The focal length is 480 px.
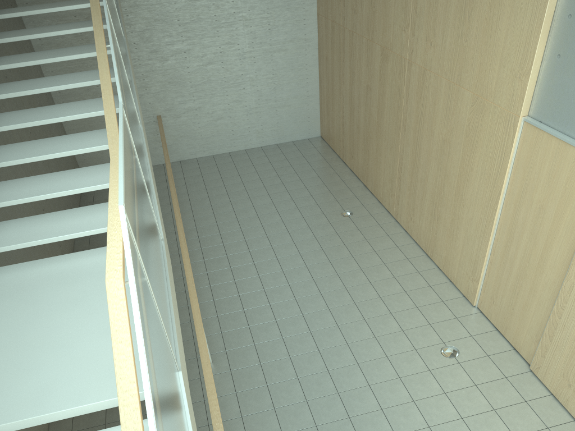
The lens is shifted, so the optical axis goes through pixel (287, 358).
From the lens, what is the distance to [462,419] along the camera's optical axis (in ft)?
14.3

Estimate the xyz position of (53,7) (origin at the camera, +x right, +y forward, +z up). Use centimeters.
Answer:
(-272, 553, 407)

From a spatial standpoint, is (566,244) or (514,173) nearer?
(566,244)

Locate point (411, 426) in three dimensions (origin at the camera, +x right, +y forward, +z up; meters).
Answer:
(1.12, 4.33, -0.62)

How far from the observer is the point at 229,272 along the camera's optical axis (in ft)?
20.9

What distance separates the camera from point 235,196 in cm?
798

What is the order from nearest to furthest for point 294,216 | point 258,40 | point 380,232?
point 380,232
point 294,216
point 258,40

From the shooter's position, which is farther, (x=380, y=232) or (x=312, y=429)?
(x=380, y=232)

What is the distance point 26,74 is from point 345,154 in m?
5.05

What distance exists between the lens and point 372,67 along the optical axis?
6589mm

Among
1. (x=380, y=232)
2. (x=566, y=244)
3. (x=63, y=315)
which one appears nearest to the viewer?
(x=63, y=315)

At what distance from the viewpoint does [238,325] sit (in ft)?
18.2

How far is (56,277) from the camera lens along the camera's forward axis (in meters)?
3.66

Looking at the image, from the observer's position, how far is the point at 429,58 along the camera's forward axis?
17.0ft

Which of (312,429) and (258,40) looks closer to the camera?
(312,429)

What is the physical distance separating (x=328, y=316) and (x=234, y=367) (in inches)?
50.6

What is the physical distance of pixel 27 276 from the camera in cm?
370

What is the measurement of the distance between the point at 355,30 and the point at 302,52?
6.58 ft

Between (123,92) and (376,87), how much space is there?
436 centimetres

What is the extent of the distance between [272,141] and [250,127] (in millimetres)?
511

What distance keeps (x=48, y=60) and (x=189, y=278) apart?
2784 mm

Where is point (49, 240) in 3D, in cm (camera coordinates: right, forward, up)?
(-191, 383, 95)

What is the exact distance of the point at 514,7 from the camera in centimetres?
382
